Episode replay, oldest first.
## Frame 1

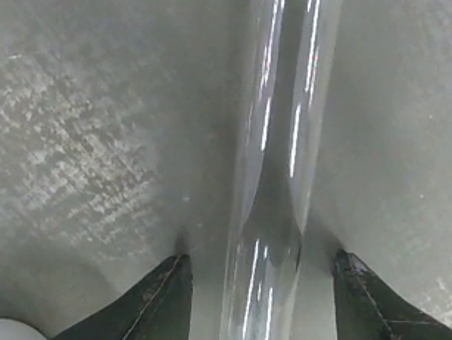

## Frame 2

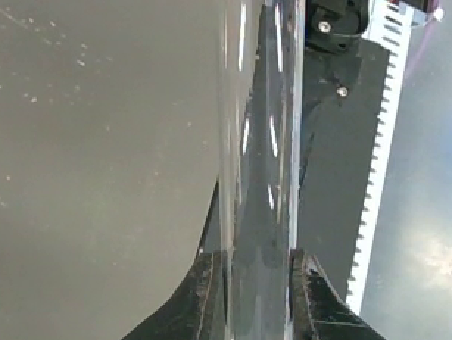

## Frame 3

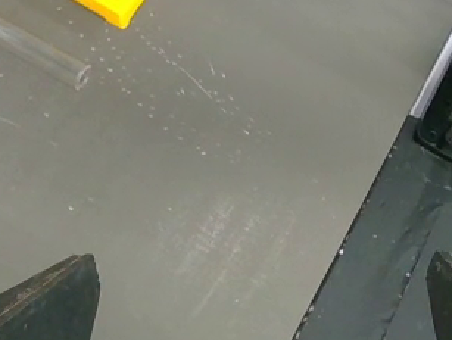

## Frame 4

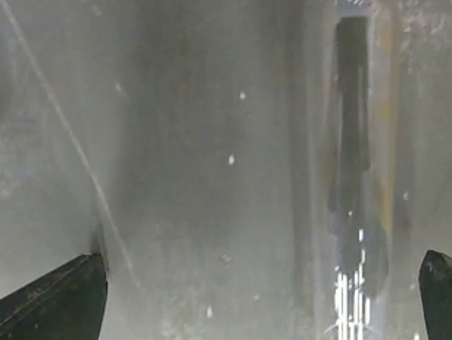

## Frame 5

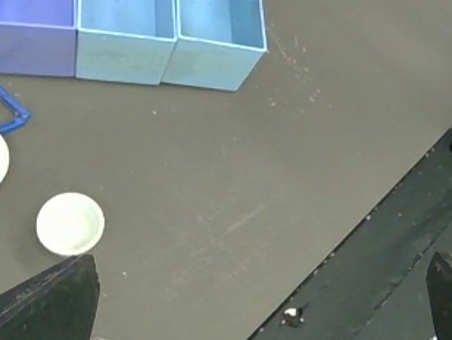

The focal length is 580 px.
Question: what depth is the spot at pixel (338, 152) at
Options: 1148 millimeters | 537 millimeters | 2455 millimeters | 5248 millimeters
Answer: 537 millimeters

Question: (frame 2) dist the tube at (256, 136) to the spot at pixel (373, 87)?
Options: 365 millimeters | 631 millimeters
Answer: 365 millimeters

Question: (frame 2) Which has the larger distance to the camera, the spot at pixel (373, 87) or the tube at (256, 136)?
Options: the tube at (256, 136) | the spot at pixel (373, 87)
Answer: the spot at pixel (373, 87)

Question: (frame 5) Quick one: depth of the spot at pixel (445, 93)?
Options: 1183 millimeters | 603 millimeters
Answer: 603 millimeters

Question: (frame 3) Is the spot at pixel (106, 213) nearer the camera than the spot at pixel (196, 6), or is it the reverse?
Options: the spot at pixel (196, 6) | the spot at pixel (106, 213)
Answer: the spot at pixel (106, 213)

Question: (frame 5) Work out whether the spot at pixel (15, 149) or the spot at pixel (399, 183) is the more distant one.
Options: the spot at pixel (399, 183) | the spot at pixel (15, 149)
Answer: the spot at pixel (399, 183)

